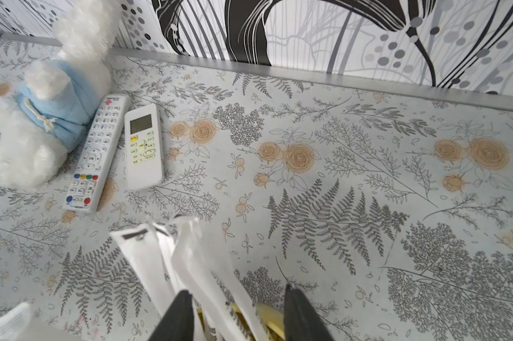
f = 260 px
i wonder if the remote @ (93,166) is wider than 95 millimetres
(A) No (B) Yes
A

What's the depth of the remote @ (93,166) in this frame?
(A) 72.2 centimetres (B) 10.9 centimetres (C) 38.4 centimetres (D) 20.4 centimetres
C

